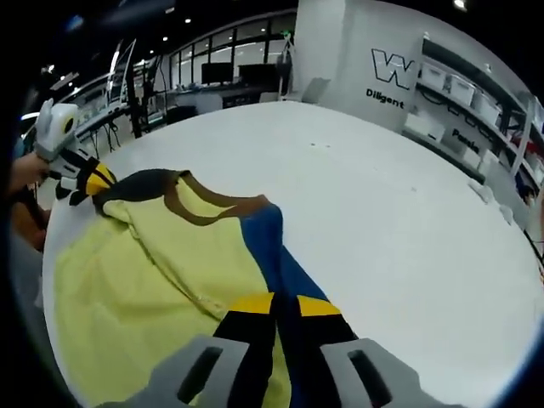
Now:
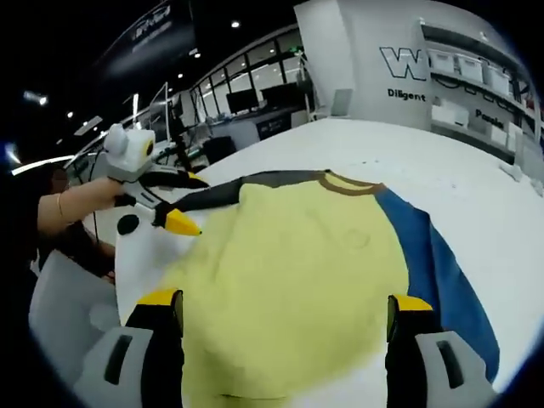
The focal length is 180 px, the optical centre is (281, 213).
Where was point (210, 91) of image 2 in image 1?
[189, 59]
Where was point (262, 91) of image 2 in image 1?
[239, 67]
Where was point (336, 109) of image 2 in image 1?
[307, 95]
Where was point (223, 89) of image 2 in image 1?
[202, 59]
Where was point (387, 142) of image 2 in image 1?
[348, 132]
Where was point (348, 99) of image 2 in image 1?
[322, 89]
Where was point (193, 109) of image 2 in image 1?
[168, 74]
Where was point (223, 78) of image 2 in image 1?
[206, 48]
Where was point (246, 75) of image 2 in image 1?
[230, 49]
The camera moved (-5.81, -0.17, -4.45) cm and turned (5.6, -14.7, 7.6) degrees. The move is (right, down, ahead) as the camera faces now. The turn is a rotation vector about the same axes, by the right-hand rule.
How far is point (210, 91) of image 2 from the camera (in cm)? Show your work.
Match in image 1: (189, 59)
Lens distortion: too large to triangulate
Depth ≈ 427.1 cm
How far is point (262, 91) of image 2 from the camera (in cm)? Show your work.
Match in image 1: (239, 67)
Lens distortion: too large to triangulate
Depth ≈ 314.5 cm
